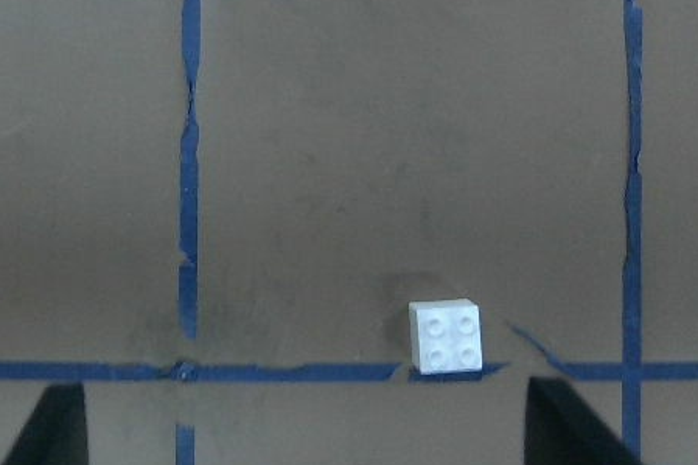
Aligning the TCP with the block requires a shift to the right.
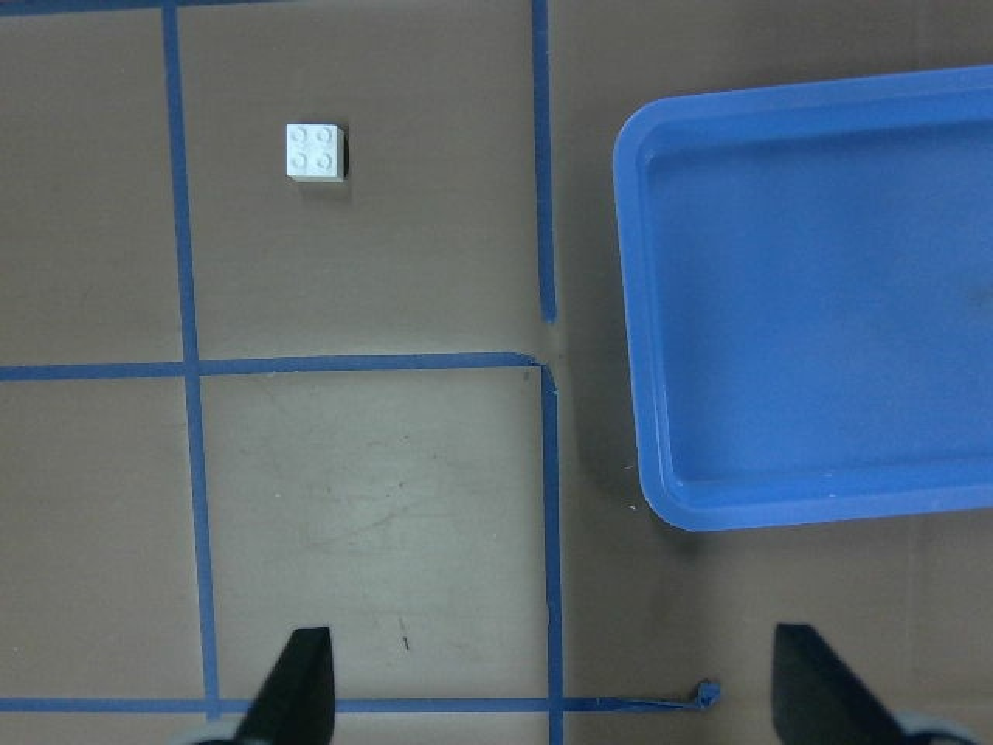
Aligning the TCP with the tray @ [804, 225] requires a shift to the right.
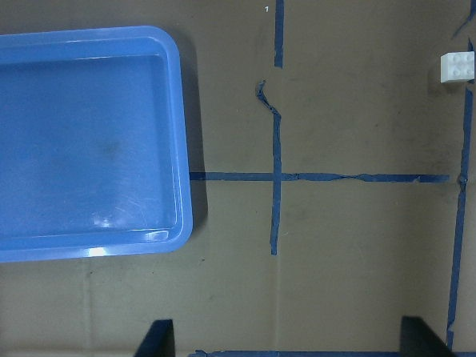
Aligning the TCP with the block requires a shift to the right.
